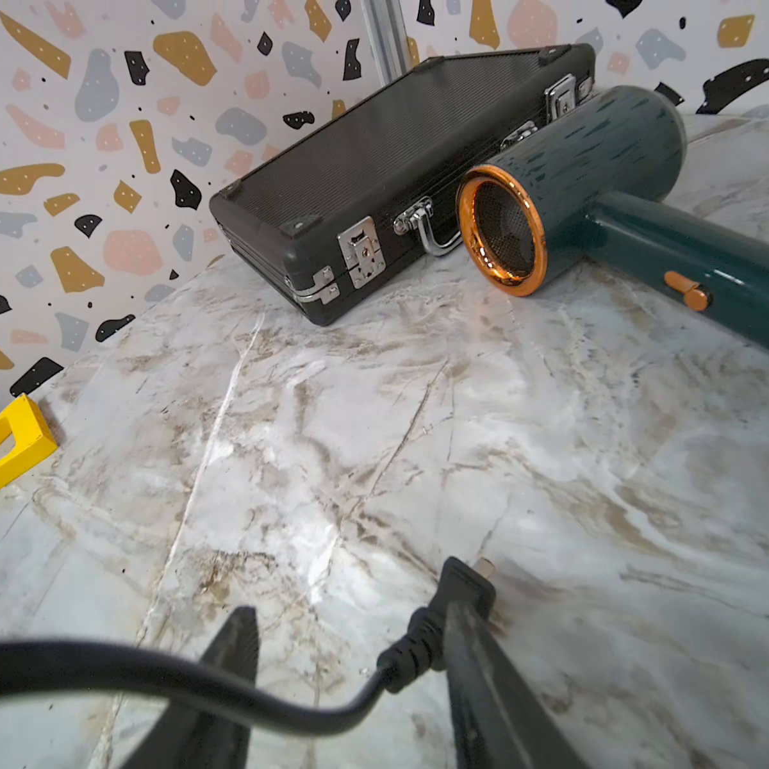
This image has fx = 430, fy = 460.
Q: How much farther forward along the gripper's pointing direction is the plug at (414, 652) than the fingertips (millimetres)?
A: 19 millimeters
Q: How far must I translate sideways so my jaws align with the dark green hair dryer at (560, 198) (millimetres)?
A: 105 millimeters right
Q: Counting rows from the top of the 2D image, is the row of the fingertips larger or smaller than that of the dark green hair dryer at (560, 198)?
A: larger
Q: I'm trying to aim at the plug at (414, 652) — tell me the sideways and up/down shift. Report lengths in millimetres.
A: 18 millimeters right, then 36 millimeters down
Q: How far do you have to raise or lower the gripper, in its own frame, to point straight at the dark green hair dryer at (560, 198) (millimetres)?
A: 67 millimeters up
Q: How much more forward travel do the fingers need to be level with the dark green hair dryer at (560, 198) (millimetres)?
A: 176 millimeters
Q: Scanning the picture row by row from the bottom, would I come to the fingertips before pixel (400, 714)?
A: no
